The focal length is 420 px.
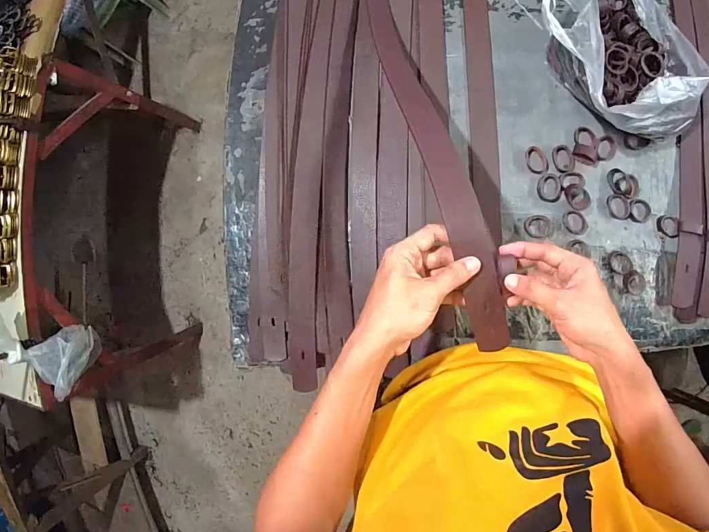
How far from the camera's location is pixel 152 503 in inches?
57.24

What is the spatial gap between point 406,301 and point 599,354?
168 millimetres

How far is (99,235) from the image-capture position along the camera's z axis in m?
1.51

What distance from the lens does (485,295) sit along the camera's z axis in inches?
14.24

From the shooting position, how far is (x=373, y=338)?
1.069 ft

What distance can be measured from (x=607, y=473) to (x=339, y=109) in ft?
1.60

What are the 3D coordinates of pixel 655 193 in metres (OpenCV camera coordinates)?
(0.390, -0.103, 0.446)

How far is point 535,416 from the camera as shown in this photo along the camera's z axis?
12.42 inches

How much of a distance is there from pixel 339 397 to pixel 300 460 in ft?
0.23

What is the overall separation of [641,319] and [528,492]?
0.36 m

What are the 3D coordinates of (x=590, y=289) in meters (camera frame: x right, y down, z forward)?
(0.192, 0.019, 0.306)

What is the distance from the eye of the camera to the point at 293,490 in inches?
12.72

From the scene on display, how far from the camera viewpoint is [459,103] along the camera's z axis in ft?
1.64

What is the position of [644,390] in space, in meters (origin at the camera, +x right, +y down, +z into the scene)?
(0.237, 0.106, 0.279)

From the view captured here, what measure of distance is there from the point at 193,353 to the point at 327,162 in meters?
1.17

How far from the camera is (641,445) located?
27.3 cm

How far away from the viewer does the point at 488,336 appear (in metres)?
0.38

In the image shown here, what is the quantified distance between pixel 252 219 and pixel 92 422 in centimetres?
141.0
